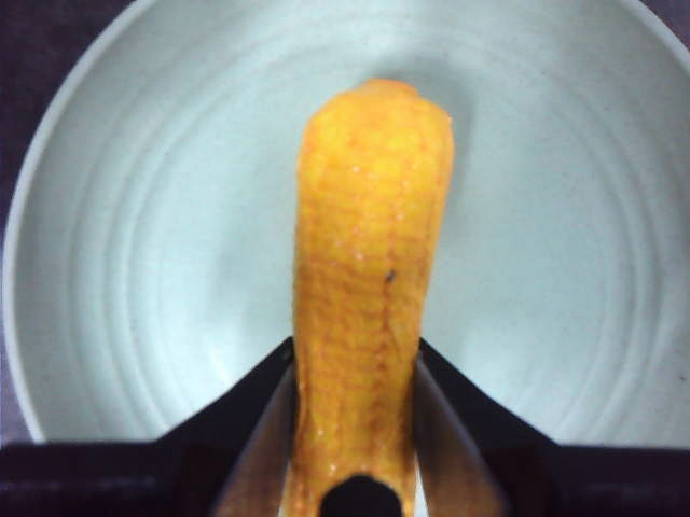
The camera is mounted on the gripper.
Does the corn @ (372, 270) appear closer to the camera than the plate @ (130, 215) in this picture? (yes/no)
Yes
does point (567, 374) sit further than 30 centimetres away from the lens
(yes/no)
No
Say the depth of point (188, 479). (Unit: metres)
0.061 metres
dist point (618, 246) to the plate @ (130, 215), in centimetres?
14.7 centimetres
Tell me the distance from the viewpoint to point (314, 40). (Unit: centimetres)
14.1 centimetres
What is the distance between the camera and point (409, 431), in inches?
4.4 inches
